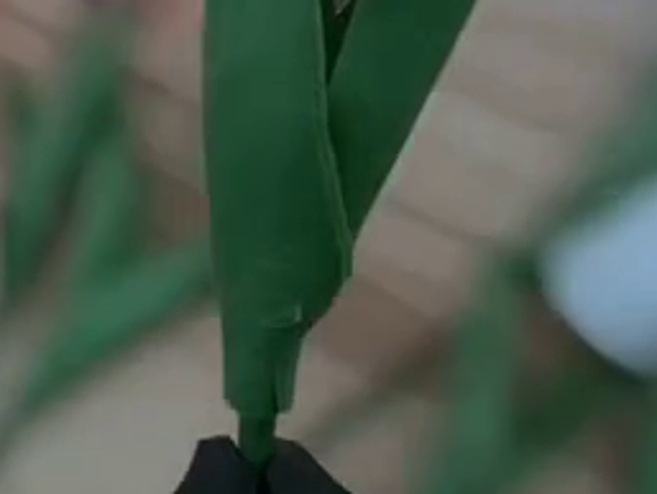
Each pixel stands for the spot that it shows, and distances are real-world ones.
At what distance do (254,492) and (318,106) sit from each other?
4.3cm

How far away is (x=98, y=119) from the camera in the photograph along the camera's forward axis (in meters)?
0.278

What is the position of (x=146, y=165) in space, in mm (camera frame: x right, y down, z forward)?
(-59, -27, 267)

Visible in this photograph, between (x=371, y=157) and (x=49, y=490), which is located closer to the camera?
(x=371, y=157)

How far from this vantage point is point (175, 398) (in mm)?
237

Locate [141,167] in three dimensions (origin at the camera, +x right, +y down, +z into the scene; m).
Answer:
(-0.061, -0.026, 0.267)

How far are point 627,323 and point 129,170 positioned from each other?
154 mm

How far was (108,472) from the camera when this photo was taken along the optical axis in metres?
0.233

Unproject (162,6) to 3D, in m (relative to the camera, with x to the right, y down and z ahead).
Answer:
(-0.058, -0.082, 0.288)

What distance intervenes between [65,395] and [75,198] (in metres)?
0.067

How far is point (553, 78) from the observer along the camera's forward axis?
25.1 cm

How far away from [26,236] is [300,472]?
0.661 feet

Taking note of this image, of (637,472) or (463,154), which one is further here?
(463,154)

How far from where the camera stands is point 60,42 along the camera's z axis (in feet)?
0.961

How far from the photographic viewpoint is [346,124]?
99mm

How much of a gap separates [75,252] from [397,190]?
10.3 cm

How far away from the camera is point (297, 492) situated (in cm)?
8.5

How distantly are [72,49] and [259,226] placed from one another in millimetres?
222

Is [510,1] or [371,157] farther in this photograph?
[510,1]

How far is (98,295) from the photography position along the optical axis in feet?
0.829

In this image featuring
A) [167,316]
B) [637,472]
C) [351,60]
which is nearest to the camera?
[351,60]

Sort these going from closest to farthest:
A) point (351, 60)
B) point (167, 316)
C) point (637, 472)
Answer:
point (351, 60) < point (637, 472) < point (167, 316)

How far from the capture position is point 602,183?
0.237 meters
